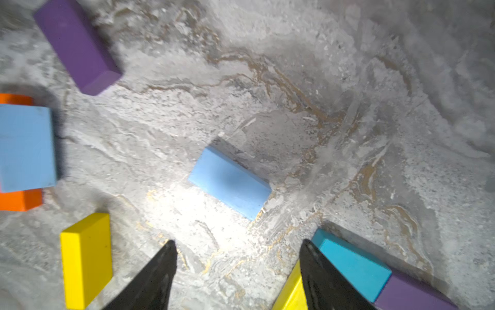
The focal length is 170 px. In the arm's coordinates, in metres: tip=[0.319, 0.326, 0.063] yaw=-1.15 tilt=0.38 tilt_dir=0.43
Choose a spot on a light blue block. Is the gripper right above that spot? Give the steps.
Light blue block: pixel (230, 183)
Where the gripper would land: (242, 218)
Offset right in the picture ≈ -0.009 m
Offset up in the picture ≈ 0.026 m
Picture right, in the arm's axes = (cos(yaw), sin(yaw)) = (cos(-1.15), sin(-1.15)) = (0.408, -0.913)
Picture up, in the arm's axes = (-sin(yaw), cos(yaw)) = (0.913, 0.408)
Move = offset right × picture right + offset up × picture up = -0.009 × (0.408, -0.913) + 0.026 × (0.913, 0.408) = (0.020, 0.019) m
Goal = tip + move = (0.319, 0.326) + (0.020, 0.019) = (0.339, 0.345) m
Length of the move = √(0.020² + 0.019²) = 0.028 m
Lined up (within 0.02 m)? 0.028 ≥ 0.02, so no
